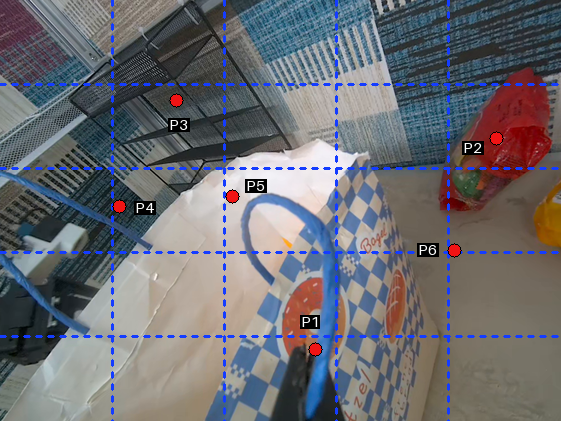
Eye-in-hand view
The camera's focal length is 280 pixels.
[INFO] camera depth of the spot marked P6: 38.0 centimeters.
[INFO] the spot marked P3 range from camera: 69.6 centimeters.
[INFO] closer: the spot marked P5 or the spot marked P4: The spot marked P5.
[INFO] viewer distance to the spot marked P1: 8.5 centimeters.
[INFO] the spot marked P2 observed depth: 30.6 centimeters.
